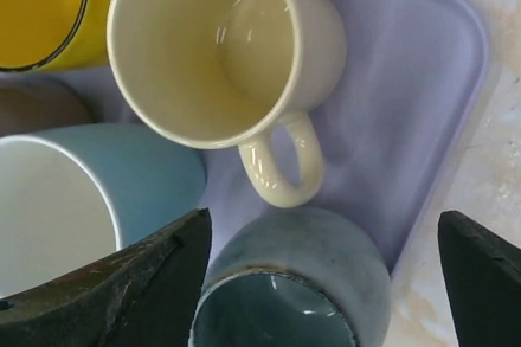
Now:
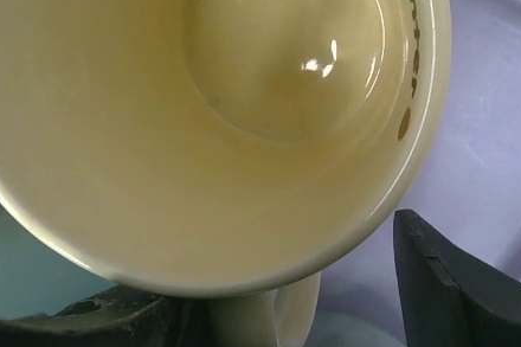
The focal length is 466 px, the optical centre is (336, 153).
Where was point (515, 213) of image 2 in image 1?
[431, 127]
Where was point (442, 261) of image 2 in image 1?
on the gripper
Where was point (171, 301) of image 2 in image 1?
on the gripper
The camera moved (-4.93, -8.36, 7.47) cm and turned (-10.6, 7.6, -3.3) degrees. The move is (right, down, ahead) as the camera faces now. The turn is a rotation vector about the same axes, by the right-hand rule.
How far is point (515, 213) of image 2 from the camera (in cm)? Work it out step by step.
Same point in image 1: (431, 127)
Lens distortion: small
Corrected for the turn = (431, 127) rotated by (10.6, -7.6, 3.3) degrees = (373, 44)
Parallax in y = 44 - 213 = -169 px
Pixels from centre = 44 - 153 = -109 px
Depth = (focal length · move down - pixels from centre · move ahead) / parallax = (466 · (-8.36) - (-109) · 7.47) / (-169) = (-3895.76 - (-814.23)) / (-169) = -3081.53 / (-169) = 18.2 cm
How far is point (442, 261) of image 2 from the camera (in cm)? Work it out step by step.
Same point in image 1: it moves with the camera, so can't triangulate
Depth ≈ 9.8 cm
